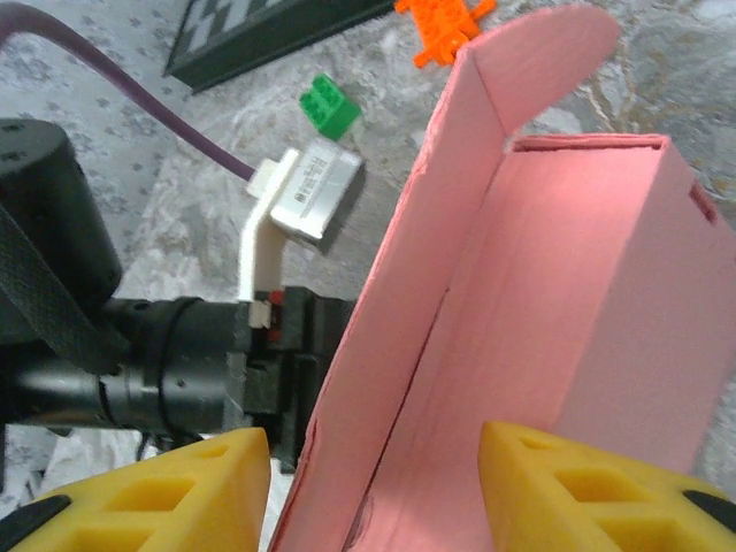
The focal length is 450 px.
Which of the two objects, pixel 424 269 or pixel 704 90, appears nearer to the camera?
pixel 424 269

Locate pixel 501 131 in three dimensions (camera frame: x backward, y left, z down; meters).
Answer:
(-0.109, -0.032, -0.035)

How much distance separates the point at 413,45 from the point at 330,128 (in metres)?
0.083

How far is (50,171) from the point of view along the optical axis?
0.135 meters

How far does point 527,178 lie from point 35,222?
0.142m

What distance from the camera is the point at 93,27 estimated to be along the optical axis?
0.537 meters

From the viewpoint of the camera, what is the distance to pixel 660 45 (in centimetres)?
20.4

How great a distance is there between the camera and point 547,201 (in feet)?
0.337

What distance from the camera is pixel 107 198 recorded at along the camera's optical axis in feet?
1.872

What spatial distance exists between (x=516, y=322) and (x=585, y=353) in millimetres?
15

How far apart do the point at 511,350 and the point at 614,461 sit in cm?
3.1

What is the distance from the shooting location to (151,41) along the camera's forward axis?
1.907ft

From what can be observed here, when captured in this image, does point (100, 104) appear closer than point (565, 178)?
No

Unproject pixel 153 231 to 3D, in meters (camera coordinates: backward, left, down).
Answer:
(-0.540, 0.261, -0.054)

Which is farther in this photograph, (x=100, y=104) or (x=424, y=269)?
(x=100, y=104)

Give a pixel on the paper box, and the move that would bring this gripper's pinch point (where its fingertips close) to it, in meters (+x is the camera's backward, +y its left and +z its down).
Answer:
(518,311), offset (-0.007, -0.032, -0.028)

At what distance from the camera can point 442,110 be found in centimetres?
8.9

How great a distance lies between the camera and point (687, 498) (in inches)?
2.41
